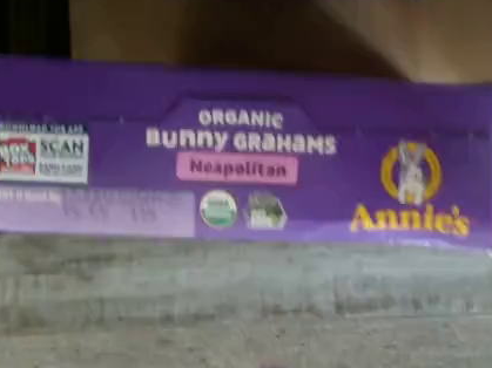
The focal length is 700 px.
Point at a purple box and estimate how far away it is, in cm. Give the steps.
Pixel: (99, 148)
Opposite edges: (236, 238), (245, 73)
Size in the image = √((245 - 236)² + (238 - 73)²) = 165 px
True size ≈ 4.3 cm
Depth = focal length · true size / size in the image = 700 · 4.3 / 165 = 18.2 cm
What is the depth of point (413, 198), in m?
0.184
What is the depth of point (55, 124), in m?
0.186
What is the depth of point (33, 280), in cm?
46.2
